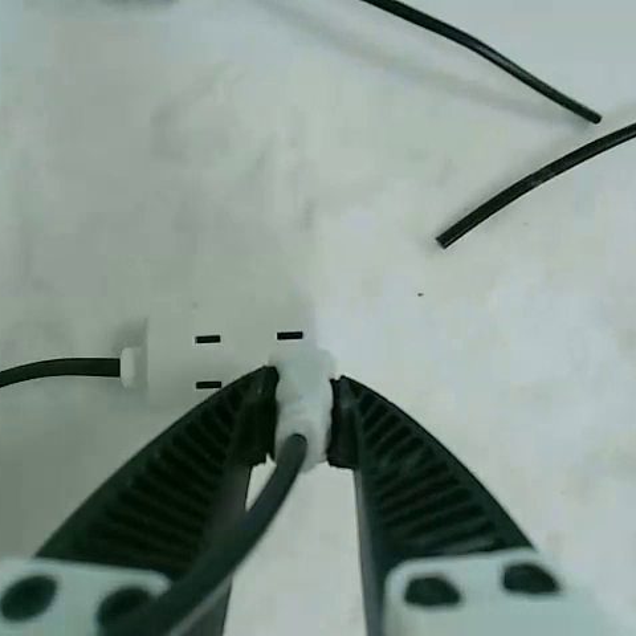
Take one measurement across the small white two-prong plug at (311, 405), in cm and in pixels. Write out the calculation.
Real span ~ 1.2 cm
Endpoints: (278, 407), (333, 405)
Span in the image = sqrt((333 - 278)**2 + (407 - 405)**2) = 55 px
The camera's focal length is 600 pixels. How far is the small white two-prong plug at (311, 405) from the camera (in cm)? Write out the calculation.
Depth = focal length * real span / span in the image = 600 * 1.2 / 55 = 13.1 cm
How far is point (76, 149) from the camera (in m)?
0.182
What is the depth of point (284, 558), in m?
0.172
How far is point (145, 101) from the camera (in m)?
0.185
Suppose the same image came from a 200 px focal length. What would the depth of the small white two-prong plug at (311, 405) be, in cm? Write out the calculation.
Depth = focal length * real span / span in the image = 200 * 1.2 / 55 = 4.4 cm
